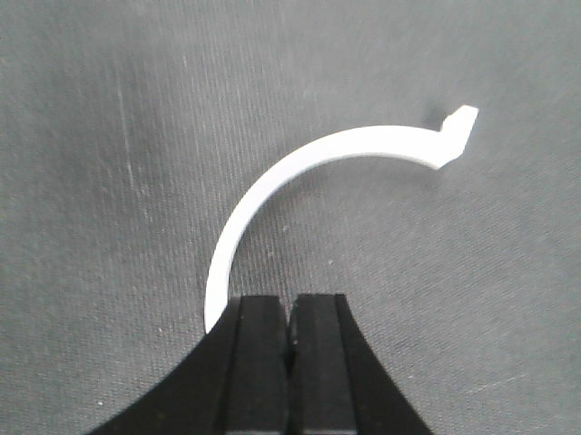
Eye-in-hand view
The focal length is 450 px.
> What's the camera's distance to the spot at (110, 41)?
22.7 cm
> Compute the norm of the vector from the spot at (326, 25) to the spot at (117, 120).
11.7 cm
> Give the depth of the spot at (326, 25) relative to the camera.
23.5 cm
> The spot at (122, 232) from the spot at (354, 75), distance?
14.2 cm
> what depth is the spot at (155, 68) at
22.7 cm
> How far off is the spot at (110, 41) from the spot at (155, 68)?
2.6 cm
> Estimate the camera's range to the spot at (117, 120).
22.4 cm
